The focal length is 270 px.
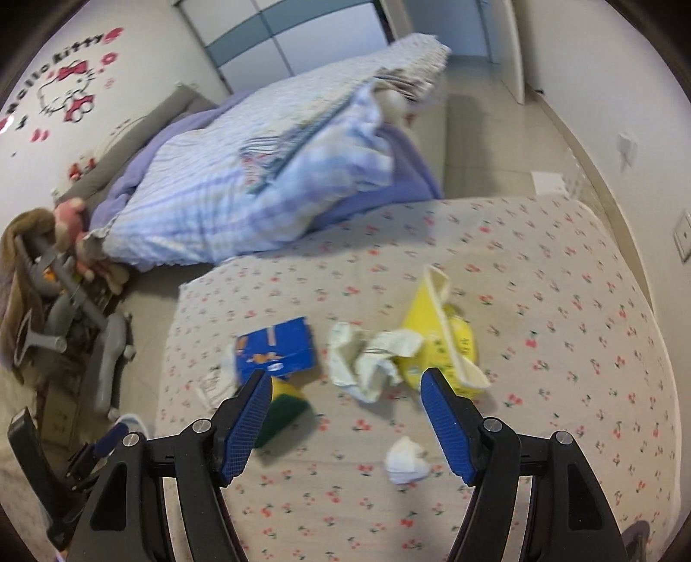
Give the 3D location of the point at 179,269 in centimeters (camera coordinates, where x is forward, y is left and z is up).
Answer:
(115.3, 85.1, 17.7)

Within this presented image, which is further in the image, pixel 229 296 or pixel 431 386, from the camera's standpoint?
pixel 229 296

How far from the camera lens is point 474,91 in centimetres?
132.1

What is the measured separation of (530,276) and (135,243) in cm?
114.4

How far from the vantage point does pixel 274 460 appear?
251 millimetres

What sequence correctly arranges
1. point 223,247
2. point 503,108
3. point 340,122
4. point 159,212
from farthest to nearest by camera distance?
point 503,108 > point 159,212 > point 223,247 > point 340,122

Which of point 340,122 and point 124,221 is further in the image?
point 124,221

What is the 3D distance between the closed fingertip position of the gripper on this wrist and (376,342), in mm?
109

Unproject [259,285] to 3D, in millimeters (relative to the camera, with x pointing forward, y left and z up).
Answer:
(394, 135, 29)

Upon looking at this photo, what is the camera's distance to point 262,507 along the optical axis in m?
0.222

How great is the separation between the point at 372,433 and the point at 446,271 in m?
0.200

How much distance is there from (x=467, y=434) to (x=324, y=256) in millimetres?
332

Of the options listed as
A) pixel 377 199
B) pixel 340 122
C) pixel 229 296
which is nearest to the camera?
pixel 340 122

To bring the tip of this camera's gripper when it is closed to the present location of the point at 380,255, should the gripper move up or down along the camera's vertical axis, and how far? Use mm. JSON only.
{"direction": "up", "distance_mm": 99}

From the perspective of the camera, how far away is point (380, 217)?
1.168ft

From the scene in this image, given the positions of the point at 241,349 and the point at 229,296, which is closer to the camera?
the point at 241,349

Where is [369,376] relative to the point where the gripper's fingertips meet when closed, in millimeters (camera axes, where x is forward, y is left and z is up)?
(92, -18, -25)

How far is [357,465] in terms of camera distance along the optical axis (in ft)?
0.738

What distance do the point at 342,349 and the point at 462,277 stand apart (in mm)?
165

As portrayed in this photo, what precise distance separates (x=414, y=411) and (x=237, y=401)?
19.7 centimetres

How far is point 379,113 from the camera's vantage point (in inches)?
9.95

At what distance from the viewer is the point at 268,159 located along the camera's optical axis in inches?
13.28

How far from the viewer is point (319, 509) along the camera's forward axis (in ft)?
0.685

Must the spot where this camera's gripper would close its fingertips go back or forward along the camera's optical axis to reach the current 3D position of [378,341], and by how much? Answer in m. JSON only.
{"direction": "forward", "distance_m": 0.105}

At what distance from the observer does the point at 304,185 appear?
0.301 meters

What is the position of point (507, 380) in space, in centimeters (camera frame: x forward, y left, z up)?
(22.1, -15.8, -7.6)

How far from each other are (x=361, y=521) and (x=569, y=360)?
0.265 m
